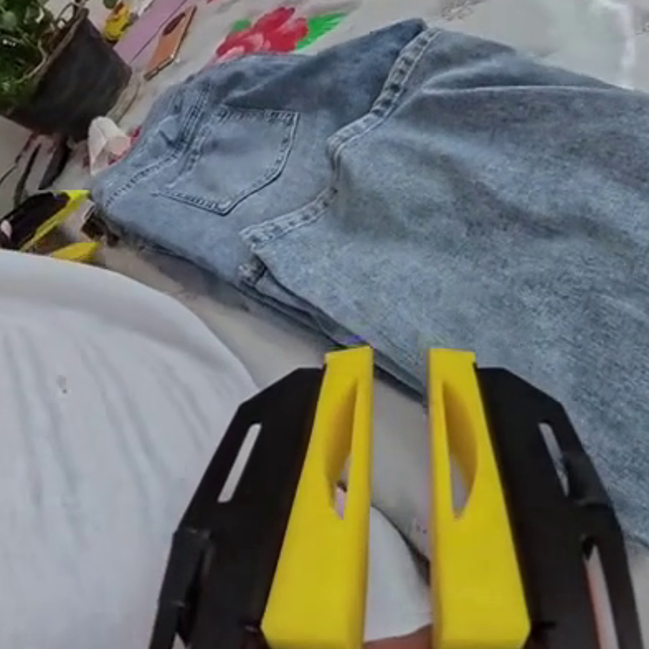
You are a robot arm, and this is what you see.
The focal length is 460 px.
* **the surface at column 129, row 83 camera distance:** 95.9cm
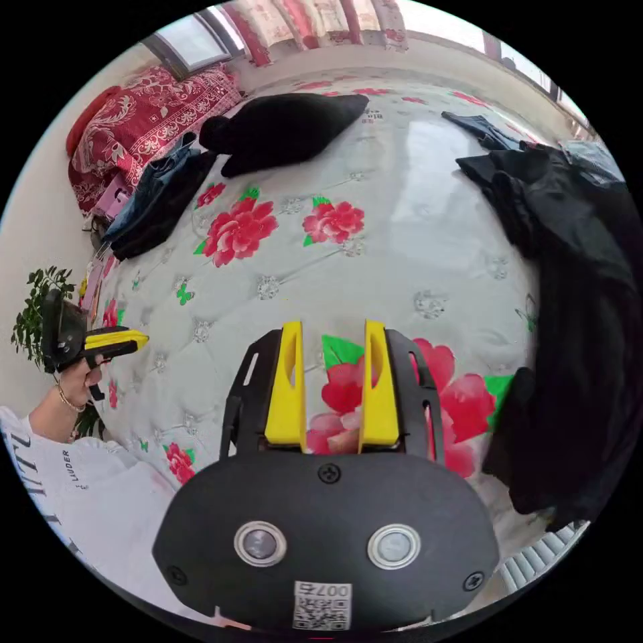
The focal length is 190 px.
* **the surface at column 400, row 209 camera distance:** 26.0cm
